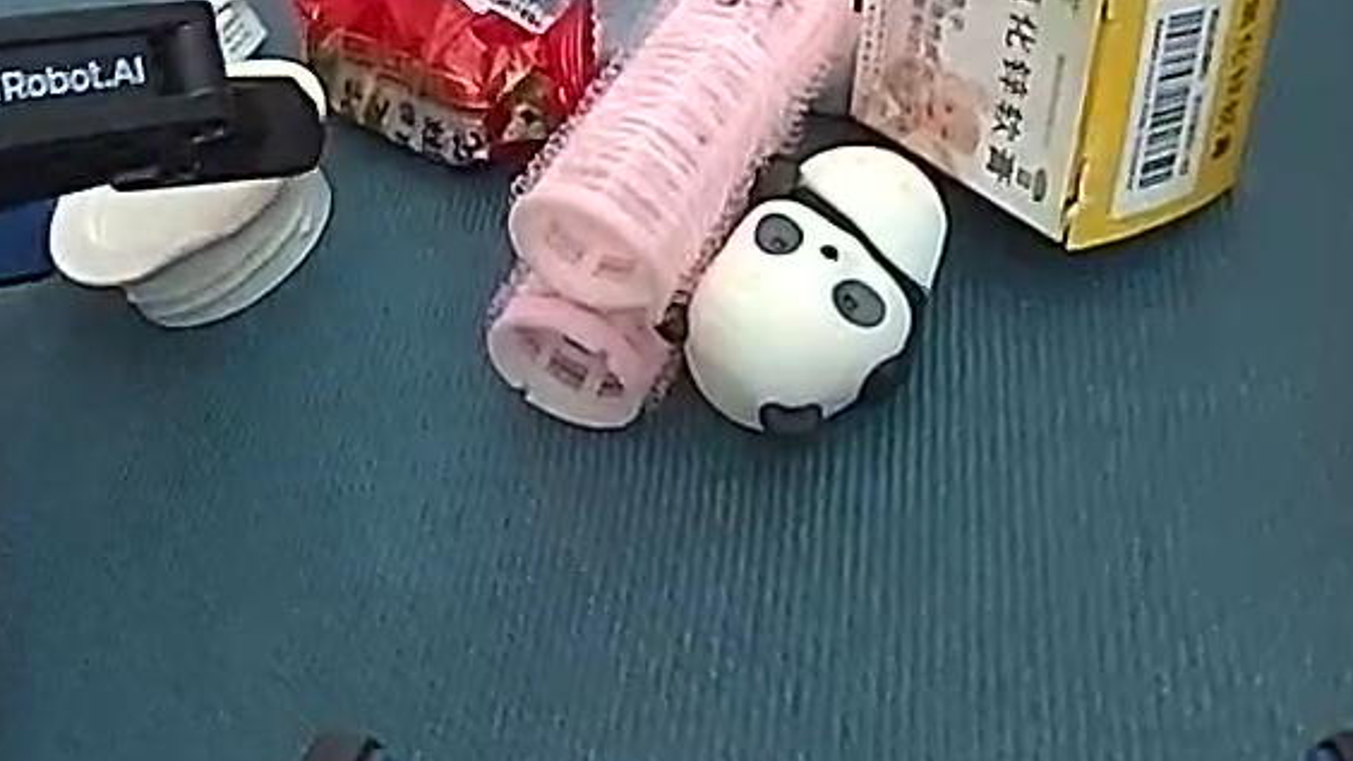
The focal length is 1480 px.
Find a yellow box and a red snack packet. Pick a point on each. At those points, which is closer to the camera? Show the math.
Yellow box: at (1068, 37), depth ≈ 20.1 cm
Red snack packet: at (456, 70), depth ≈ 27.8 cm
Compare the depths: 20.1 < 27.8
Closer to the camera: yellow box
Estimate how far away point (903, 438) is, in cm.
21.9
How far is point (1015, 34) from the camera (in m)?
0.209
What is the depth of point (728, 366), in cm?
21.0
